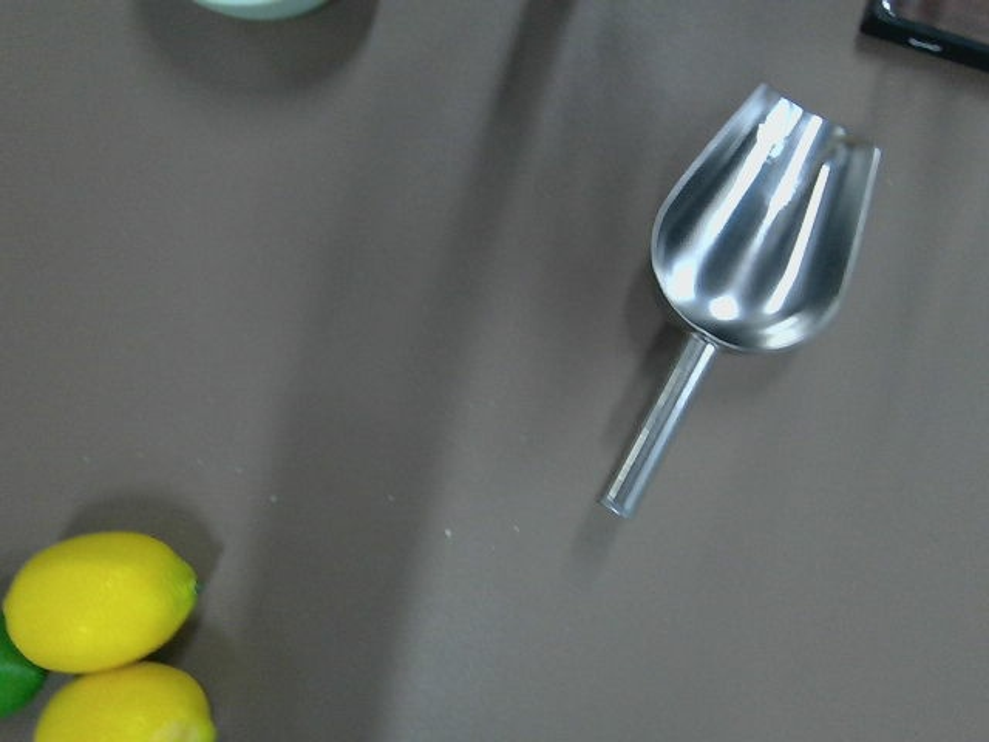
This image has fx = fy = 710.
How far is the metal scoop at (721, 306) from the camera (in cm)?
35.9
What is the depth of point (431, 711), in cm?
38.9
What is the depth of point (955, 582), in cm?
38.3
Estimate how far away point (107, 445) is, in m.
0.39
